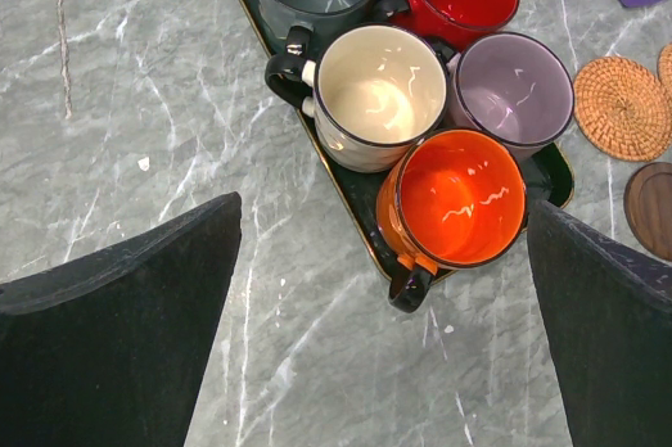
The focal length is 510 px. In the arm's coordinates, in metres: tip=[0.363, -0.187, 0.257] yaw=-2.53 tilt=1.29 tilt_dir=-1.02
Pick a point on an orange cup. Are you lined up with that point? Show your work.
Orange cup: pixel (451, 198)
Spot straight below the gripper: (323, 298)
Gap right in the image ~ 0.092 m
Gap up in the image ~ 0.077 m
Image right, in the arm's axes = (cos(yaw), sin(yaw)) = (cos(-2.53), sin(-2.53)) = (-0.819, -0.574)
Image up, in the arm's axes = (-sin(yaw), cos(yaw)) = (0.574, -0.819)
Move = gap right * image right + gap up * image up = 0.092 * (-0.819, -0.574) + 0.077 * (0.574, -0.819) = (-0.031, -0.116) m
New position = tip + move = (0.363, -0.187) + (-0.031, -0.116) = (0.332, -0.303) m
Distance to move = sqrt((-0.031)**2 + (-0.116)**2) = 0.120 m
Lined up (within 0.02 m)? 0.120 >= 0.02, so no
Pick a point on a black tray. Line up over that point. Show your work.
Black tray: pixel (549, 175)
Spot straight below the gripper: (323, 298)
Gap right in the image ~ 0.181 m
Gap up in the image ~ 0.107 m
Image right, in the arm's axes = (cos(yaw), sin(yaw)) = (cos(-2.53), sin(-2.53)) = (-0.819, -0.574)
Image up, in the arm's axes = (-sin(yaw), cos(yaw)) = (0.574, -0.819)
Move = gap right * image right + gap up * image up = 0.181 * (-0.819, -0.574) + 0.107 * (0.574, -0.819) = (-0.087, -0.192) m
New position = tip + move = (0.363, -0.187) + (-0.087, -0.192) = (0.276, -0.379) m
Distance to move = sqrt((-0.087)**2 + (-0.192)**2) = 0.211 m
Lined up to begin with (within 0.02 m)? 0.211 >= 0.02, so no
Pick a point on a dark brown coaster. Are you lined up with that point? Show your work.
Dark brown coaster: pixel (666, 198)
Spot straight below the gripper: (323, 298)
Gap right in the image ~ 0.294 m
Gap up in the image ~ 0.095 m
Image right, in the arm's axes = (cos(yaw), sin(yaw)) = (cos(-2.53), sin(-2.53)) = (-0.819, -0.574)
Image up, in the arm's axes = (-sin(yaw), cos(yaw)) = (0.574, -0.819)
Move = gap right * image right + gap up * image up = 0.294 * (-0.819, -0.574) + 0.095 * (0.574, -0.819) = (-0.186, -0.247) m
New position = tip + move = (0.363, -0.187) + (-0.186, -0.247) = (0.177, -0.434) m
Distance to move = sqrt((-0.186)**2 + (-0.247)**2) = 0.309 m
Lined up (within 0.02 m)? 0.309 >= 0.02, so no
